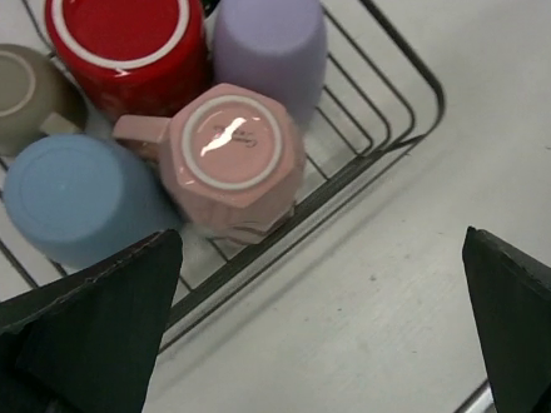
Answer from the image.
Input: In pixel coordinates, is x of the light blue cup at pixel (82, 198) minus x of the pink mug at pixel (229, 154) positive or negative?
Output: negative
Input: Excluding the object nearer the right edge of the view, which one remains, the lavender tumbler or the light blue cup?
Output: the light blue cup
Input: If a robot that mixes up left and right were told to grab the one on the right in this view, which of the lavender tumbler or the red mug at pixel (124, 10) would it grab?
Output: the red mug
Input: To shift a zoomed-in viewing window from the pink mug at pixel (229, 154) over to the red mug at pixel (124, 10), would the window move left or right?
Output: left
